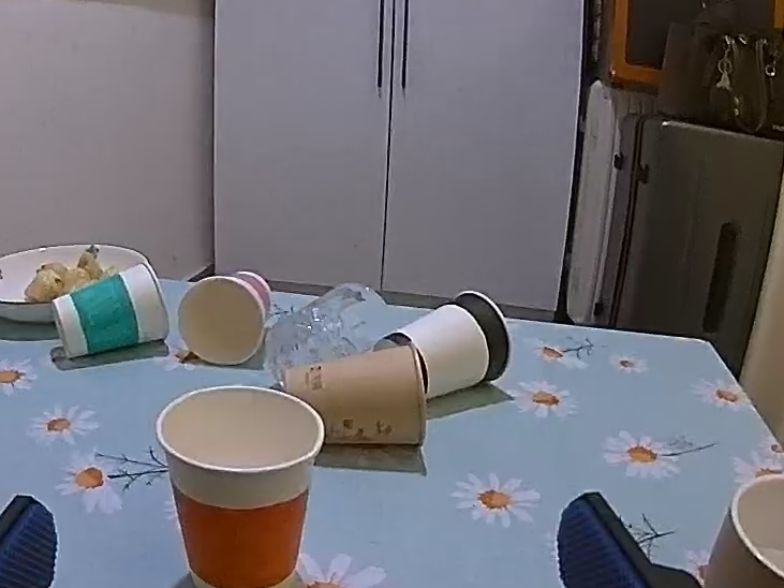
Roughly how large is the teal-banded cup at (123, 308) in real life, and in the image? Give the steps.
True span ≈ 9.5 cm
Opposite edges: (57, 325), (162, 299)
Apparent span = √((162 − 57)² + (325 − 299)²) = 108 px
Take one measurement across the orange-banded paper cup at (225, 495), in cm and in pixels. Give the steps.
True span ≈ 5.9 cm
Opposite edges: (174, 495), (307, 495)
Apparent span = 307 − 174 = 133 px
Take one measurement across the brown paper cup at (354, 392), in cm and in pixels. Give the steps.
True span ≈ 5.7 cm
Opposite edges: (348, 358), (365, 443)
Apparent span = √((365 − 348)² + (443 − 358)²) = 87 px
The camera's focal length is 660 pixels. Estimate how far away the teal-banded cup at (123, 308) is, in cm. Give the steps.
Depth = focal length × true span ÷ apparent span = 660 × 9.5 ÷ 108 = 58.1 cm
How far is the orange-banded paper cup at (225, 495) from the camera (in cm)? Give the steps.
Depth = focal length × true span ÷ apparent span = 660 × 5.9 ÷ 133 = 29.3 cm
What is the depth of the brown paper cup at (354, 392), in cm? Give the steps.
Depth = focal length × true span ÷ apparent span = 660 × 5.7 ÷ 87 = 43.2 cm
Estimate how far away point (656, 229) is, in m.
1.152
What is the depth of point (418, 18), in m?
1.583
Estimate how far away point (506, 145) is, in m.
1.645
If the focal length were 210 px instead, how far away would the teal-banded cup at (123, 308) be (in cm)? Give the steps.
Depth = focal length × true span ÷ apparent span = 210 × 9.5 ÷ 108 = 18.5 cm
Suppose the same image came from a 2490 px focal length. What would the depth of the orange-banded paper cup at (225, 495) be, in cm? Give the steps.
Depth = focal length × true span ÷ apparent span = 2490 × 5.9 ÷ 133 = 110.5 cm
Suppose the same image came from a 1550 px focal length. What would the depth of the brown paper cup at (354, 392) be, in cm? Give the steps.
Depth = focal length × true span ÷ apparent span = 1550 × 5.7 ÷ 87 = 101.6 cm
